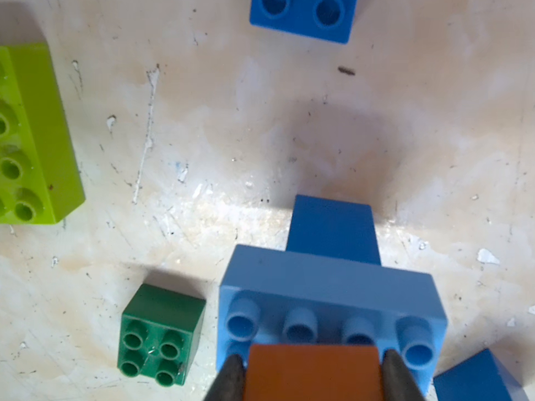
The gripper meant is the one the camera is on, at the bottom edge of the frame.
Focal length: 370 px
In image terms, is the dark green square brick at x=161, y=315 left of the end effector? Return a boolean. true
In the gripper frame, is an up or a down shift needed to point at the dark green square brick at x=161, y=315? down
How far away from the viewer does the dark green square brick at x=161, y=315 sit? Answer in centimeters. 16.3 cm
